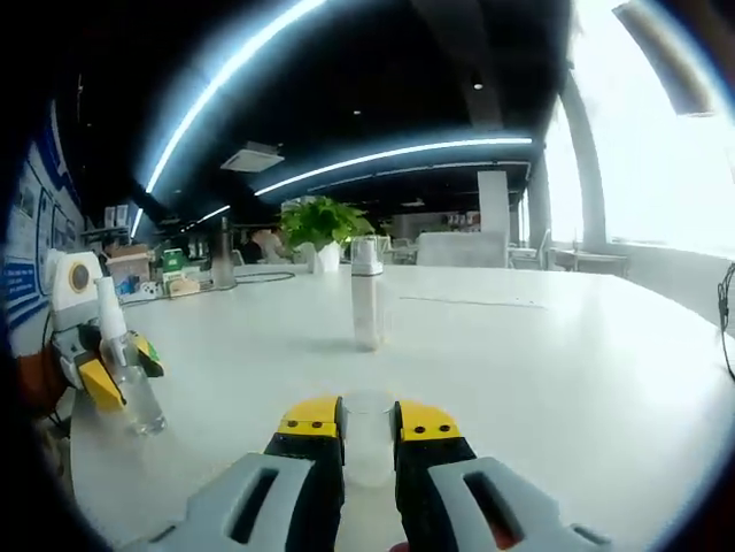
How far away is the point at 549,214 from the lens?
328.6 centimetres

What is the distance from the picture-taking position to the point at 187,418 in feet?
0.40

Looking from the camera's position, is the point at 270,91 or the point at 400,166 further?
the point at 400,166

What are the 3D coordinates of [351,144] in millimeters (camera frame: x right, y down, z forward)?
(-427, -2312, 3554)

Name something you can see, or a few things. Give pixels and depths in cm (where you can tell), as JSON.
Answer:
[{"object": "table", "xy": [551, 368], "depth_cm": 17.4}, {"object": "bottle", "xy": [366, 301], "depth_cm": 24.9}, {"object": "potted plant", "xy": [326, 224], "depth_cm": 87.5}, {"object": "clear translucent cover", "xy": [368, 443]}]

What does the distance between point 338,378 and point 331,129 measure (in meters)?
3.76

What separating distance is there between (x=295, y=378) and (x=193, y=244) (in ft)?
20.23

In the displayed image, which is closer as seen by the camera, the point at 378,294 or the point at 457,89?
the point at 378,294

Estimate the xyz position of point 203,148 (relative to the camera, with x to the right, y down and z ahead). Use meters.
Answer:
(-2.770, -2.152, 2.693)

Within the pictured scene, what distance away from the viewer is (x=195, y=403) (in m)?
0.14

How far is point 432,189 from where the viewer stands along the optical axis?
17.640 feet

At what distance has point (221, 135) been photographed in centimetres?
251.6

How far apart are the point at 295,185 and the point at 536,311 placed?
5.47 metres

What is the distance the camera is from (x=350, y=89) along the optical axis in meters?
2.17

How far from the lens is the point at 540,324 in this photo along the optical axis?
284 mm

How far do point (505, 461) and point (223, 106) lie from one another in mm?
3535

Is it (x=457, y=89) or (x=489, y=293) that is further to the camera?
(x=457, y=89)

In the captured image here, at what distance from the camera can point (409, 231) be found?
18.334 feet
